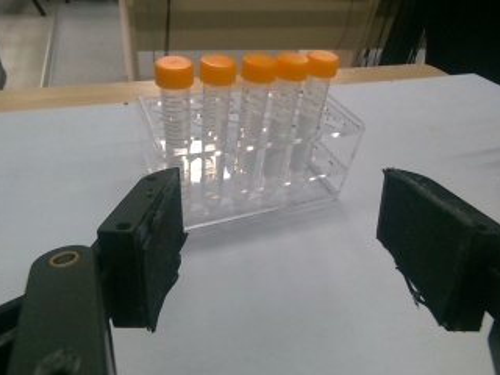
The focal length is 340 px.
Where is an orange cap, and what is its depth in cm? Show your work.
Pixel: (174, 66)
Opposite edges: (155, 72), (192, 72)
Apparent span = 192 - 155 = 37 px
Actual span ≈ 2.0 cm
Distance = focal length × actual span / apparent span = 340 × 2.0 / 37 = 18.4 cm
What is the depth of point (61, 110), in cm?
36.2
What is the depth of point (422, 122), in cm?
43.1
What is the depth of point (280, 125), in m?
0.230
